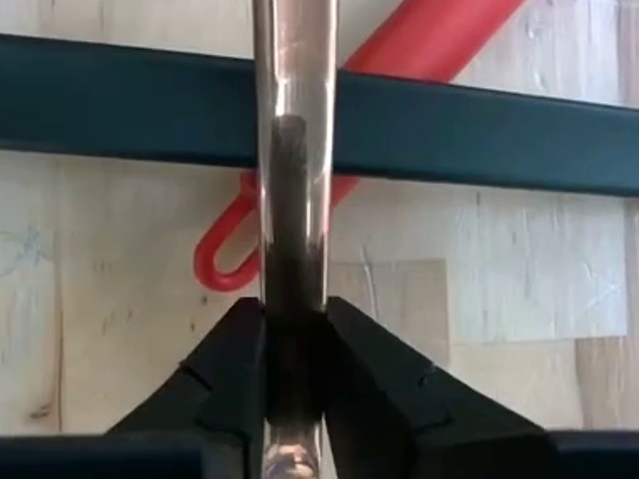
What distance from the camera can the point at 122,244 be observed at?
0.376 ft

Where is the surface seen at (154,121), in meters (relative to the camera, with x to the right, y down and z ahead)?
(-0.031, -0.022, 0.098)

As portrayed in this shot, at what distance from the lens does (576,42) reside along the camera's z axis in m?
0.131

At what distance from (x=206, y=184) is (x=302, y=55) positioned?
4.3 centimetres

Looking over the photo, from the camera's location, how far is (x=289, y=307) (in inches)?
3.70

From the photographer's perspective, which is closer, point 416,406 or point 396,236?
point 416,406

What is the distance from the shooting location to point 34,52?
9.2 cm

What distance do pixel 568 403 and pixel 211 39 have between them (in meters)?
0.115

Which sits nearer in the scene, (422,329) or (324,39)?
(324,39)

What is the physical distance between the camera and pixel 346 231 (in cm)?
12.3

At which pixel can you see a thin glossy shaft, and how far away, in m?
(287, 104), 0.085 m

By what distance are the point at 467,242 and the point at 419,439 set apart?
0.073 meters

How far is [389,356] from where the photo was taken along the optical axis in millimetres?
81

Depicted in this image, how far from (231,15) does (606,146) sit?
83 millimetres

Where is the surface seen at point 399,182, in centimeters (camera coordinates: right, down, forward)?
(1.7, -1.3, 12.5)

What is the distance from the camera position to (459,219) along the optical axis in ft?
0.417

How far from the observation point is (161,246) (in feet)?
0.380
